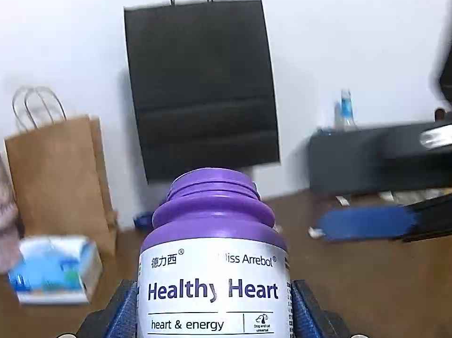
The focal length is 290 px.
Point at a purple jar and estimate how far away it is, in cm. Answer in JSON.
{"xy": [215, 318], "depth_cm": 8.1}
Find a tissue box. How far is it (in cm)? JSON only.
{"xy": [61, 268], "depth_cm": 38.6}
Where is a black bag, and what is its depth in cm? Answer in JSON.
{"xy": [200, 68], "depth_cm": 45.4}
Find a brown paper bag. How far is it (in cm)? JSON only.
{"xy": [58, 172], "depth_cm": 48.7}
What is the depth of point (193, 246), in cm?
9.2
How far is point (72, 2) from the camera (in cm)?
43.2
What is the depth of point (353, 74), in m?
0.682
